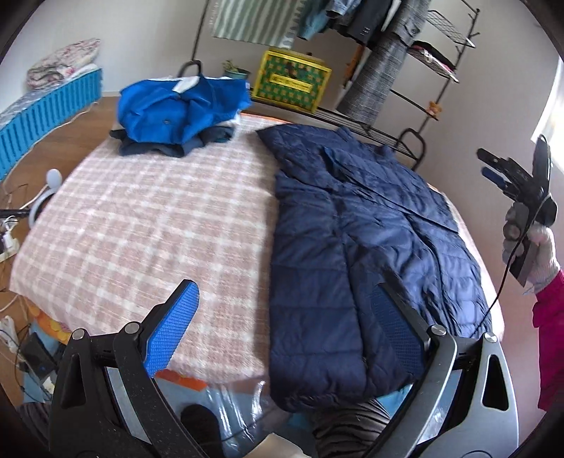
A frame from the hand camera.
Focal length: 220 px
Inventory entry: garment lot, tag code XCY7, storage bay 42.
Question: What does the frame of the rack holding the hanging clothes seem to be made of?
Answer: The rack's frame seems to be made of metal.

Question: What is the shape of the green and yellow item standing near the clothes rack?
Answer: Box-shaped, with rectangular sides

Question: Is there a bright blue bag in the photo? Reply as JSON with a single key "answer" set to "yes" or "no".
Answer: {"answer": "yes"}

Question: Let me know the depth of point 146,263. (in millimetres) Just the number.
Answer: 240

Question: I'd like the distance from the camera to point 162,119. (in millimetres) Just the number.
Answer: 358

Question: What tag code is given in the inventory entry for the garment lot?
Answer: The tag code given for the garment lot is XCY7.

